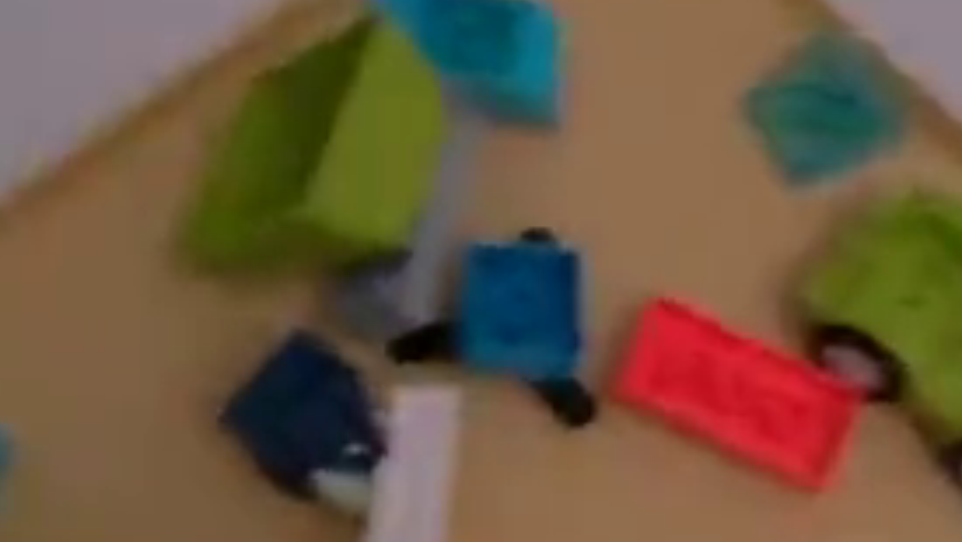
Operator: With a barrier placed midway between the larger green block located at (327, 148) and the turquoise block located at (474, 43), which side of it in the image, right or left, would the arm reach to grab the turquoise block located at (474, 43)?
Robot: right
Operator: If you convert top-origin pixel y to y-up coordinates using y' = height - y, which has the smaller y', the turquoise block located at (474, 43) or the larger green block located at (327, 148)?
Robot: the larger green block
Operator: If the picture stays fixed, which way must the frame move to put the larger green block located at (327, 148) in the centre, right or left?
Robot: left
